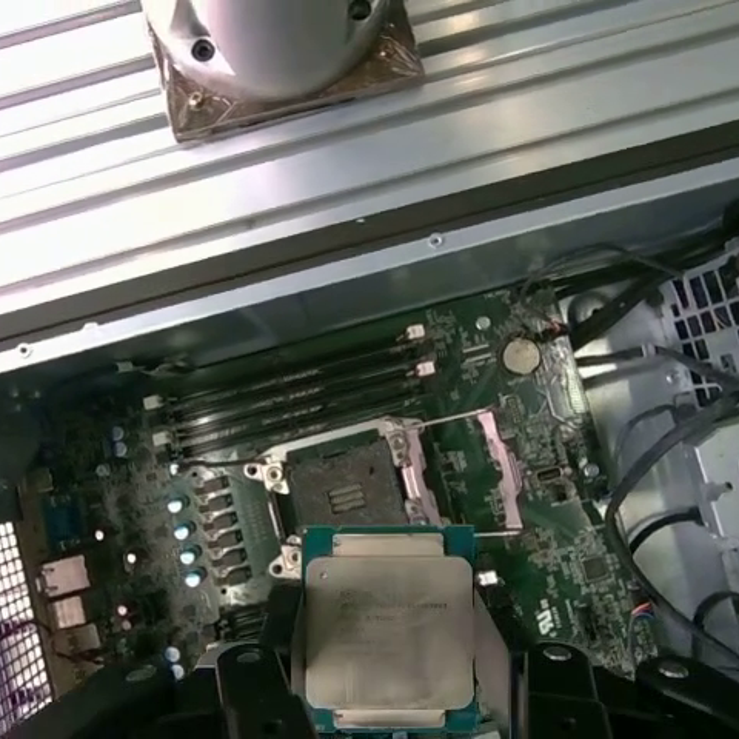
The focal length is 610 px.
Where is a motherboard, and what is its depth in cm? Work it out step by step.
Location: (179, 484)
Edge pixels: (40, 588), (604, 473)
Size in the image = √((604 − 40)² + (588 − 473)²) = 576 px
Actual size ≈ 30.4 cm
Distance from the camera = focal length × actual size / size in the image = 610 × 30.4 / 576 = 32.2 cm
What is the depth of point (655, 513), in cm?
34.6
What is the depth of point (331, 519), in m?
0.334
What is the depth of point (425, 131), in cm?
37.6
